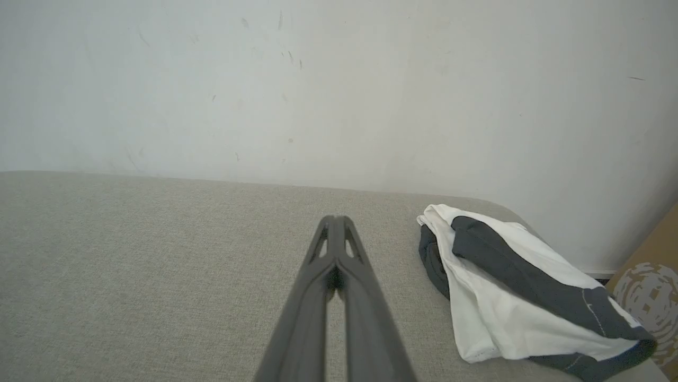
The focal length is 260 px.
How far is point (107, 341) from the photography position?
203 mm

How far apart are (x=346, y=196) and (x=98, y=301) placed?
329mm

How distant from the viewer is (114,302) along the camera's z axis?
0.23 m

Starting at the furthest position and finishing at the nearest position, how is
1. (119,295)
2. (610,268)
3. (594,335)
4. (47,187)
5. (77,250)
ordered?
(610,268)
(47,187)
(77,250)
(119,295)
(594,335)

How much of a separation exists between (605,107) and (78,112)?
1110mm

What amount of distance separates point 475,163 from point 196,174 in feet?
2.12

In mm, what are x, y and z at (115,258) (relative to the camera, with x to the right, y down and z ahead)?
(-238, 73, 276)

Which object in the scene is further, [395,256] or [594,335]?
[395,256]

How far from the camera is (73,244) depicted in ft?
0.95

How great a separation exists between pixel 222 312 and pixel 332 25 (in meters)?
0.46

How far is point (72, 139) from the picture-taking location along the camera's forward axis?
597 millimetres

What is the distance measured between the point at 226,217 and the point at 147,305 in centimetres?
14.2

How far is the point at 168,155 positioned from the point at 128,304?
46.3 cm

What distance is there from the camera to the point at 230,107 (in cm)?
53.7

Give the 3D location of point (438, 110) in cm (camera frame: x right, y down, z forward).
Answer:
(20.5, -15.9, 51.9)

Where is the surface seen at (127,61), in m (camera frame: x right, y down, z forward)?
(-0.409, -0.252, 0.498)

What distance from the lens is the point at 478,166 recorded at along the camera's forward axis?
576 mm

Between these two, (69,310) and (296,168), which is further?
(296,168)

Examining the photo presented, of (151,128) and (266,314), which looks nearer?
(266,314)

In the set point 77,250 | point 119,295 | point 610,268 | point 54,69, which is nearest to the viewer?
point 119,295

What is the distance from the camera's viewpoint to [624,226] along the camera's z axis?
2.065 ft

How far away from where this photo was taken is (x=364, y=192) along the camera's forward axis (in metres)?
0.47

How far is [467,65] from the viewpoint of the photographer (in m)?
0.47
